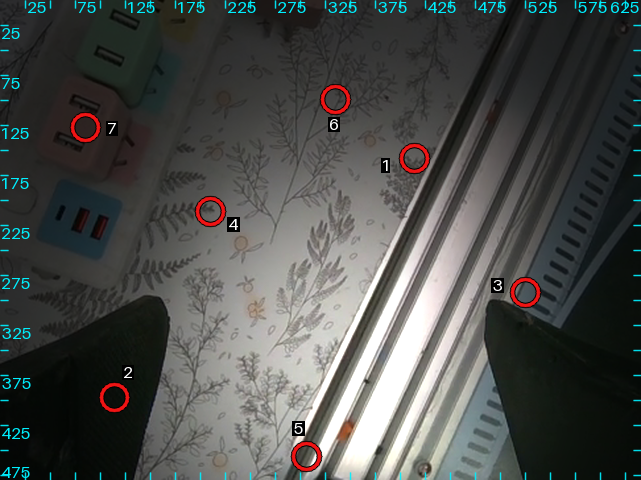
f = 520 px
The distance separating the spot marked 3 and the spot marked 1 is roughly 0.127 metres.
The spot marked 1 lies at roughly 0.348 metres from the camera.
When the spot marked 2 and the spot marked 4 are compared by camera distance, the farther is the spot marked 4.
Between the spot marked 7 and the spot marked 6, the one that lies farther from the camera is the spot marked 6.
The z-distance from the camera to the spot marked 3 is 0.371 metres.
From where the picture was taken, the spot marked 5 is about 0.335 metres away.
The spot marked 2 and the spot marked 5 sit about 0.250 metres from each other.
